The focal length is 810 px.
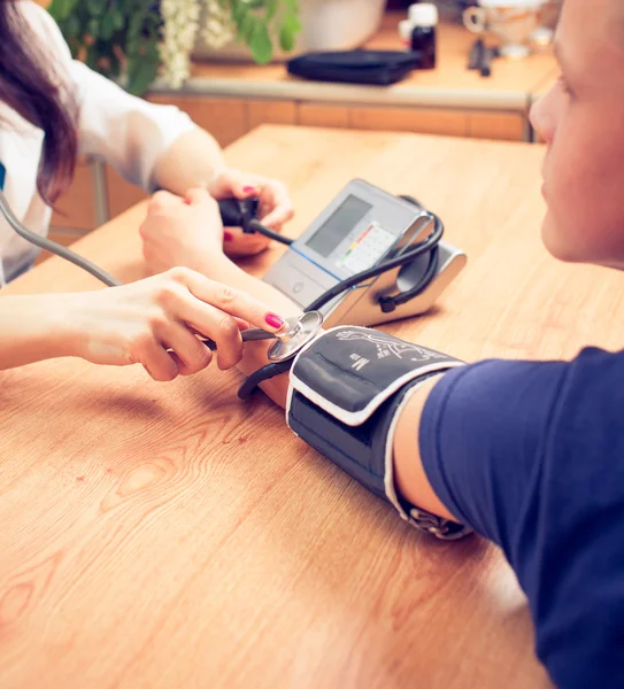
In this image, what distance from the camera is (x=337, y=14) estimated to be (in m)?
1.93

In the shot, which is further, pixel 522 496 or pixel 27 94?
pixel 27 94

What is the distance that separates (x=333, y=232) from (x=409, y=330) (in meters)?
0.16

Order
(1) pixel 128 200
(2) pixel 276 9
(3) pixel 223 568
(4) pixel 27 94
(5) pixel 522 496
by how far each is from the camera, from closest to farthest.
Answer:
(5) pixel 522 496, (3) pixel 223 568, (4) pixel 27 94, (2) pixel 276 9, (1) pixel 128 200

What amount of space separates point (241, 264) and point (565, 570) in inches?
27.4

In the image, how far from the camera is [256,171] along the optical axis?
4.52ft

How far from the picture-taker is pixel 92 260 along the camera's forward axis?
1104 millimetres

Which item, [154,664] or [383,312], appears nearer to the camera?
[154,664]

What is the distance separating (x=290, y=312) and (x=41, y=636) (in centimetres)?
42

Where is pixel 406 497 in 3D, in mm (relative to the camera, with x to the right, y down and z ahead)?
(72, 117, 621)

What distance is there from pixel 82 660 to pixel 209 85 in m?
1.61

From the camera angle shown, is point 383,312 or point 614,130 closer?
point 614,130

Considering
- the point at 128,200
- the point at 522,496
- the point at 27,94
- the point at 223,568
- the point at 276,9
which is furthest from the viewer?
the point at 128,200

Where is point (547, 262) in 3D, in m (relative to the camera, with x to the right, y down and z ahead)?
(0.30, -0.10, 1.03)

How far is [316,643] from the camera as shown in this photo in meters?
0.54

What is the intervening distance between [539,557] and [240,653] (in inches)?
8.1

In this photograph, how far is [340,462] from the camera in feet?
2.21

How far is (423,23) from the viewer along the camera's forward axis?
181 centimetres

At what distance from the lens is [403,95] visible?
5.62 feet

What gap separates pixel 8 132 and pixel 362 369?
73 centimetres

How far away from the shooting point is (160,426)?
0.77 metres

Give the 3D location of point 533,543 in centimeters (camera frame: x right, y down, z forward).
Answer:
(13, 12, 49)

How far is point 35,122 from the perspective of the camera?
3.83ft
